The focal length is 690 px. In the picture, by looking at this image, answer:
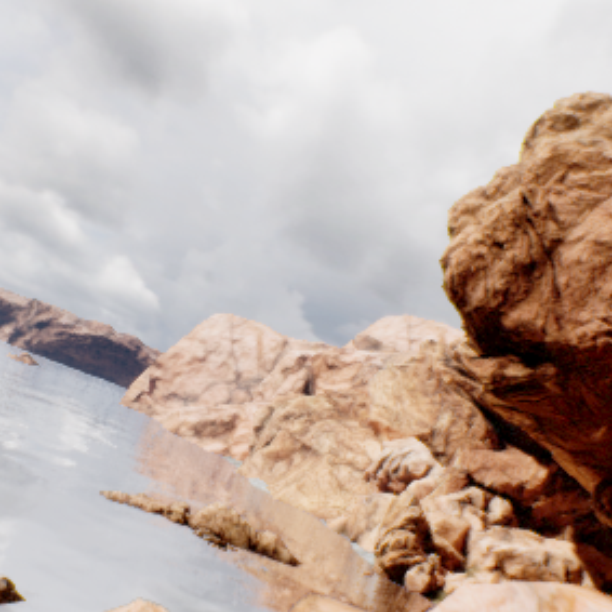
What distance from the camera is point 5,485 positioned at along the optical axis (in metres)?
44.5

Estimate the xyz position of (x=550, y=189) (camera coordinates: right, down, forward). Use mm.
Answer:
(13385, -6404, 43449)

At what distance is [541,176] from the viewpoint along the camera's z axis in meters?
44.2

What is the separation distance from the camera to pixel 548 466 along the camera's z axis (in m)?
79.2

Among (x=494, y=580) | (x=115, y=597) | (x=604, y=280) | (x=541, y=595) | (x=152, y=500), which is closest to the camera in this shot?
(x=541, y=595)

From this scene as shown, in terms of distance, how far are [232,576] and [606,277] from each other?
2891 centimetres

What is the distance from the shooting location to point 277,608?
140ft

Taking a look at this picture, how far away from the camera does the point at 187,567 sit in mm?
43299

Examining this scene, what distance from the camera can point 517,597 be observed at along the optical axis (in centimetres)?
1276

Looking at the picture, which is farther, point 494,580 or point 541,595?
point 494,580

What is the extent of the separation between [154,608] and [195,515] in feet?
132

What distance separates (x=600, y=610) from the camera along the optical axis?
12.3 metres

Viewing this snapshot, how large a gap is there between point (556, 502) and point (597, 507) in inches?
1267

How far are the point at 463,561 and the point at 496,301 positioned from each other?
123 feet

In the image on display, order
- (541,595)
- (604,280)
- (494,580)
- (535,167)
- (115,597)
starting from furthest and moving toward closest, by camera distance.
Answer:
(494,580) → (535,167) → (604,280) → (115,597) → (541,595)

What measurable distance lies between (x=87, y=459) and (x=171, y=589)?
31526 mm

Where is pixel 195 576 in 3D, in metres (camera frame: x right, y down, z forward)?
(-7.12, 17.26, 42.19)

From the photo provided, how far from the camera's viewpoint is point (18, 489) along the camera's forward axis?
44826mm

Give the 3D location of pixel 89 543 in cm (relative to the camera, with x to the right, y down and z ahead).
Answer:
(-1327, 1463, 3968)

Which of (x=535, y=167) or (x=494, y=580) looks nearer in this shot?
(x=535, y=167)

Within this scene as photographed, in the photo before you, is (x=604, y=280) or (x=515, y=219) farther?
(x=515, y=219)

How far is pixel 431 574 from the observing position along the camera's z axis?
66.6 meters

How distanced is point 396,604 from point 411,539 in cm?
1065
